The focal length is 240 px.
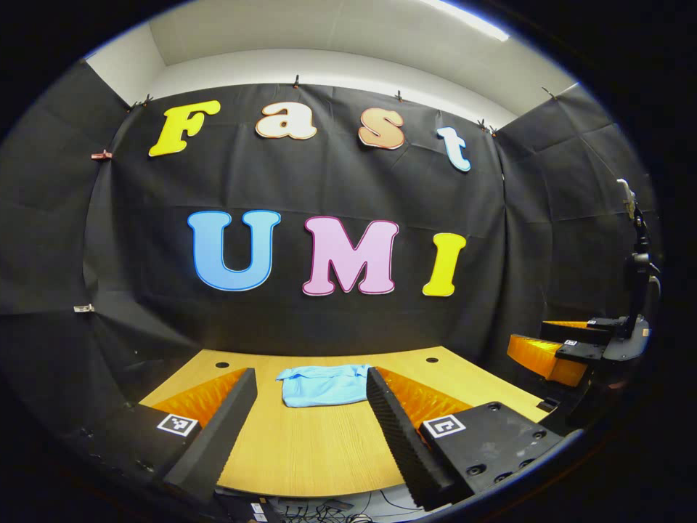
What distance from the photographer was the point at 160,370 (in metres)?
0.597

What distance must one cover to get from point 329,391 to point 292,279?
1.435 ft

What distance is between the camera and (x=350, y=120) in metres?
0.841

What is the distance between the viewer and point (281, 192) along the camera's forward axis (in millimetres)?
777

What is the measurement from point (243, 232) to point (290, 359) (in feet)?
1.872

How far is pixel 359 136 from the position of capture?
2.793 ft

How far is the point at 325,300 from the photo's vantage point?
32.52 inches

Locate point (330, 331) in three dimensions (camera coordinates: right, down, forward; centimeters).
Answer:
(-6.3, 30.1, 85.4)

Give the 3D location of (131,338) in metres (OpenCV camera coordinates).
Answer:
(-0.796, 0.326, 0.539)

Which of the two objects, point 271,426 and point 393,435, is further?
point 271,426

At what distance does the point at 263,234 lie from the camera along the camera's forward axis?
0.749 meters

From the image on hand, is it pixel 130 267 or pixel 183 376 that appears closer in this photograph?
pixel 183 376

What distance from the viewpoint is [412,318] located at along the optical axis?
0.918 meters

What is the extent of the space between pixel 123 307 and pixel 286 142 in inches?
37.89

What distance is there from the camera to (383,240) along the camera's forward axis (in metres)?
0.861

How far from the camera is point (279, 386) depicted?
23.73 inches

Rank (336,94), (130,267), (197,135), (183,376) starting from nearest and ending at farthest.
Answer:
(183,376) → (130,267) → (197,135) → (336,94)

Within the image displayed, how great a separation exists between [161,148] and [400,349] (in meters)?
1.422

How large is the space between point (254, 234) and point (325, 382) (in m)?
0.606

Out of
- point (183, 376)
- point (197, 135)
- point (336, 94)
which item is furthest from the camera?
point (336, 94)

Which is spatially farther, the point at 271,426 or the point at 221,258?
the point at 221,258

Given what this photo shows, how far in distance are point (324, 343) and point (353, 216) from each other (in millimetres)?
557

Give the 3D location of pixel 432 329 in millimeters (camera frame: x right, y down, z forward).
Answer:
(375, 331, 948)
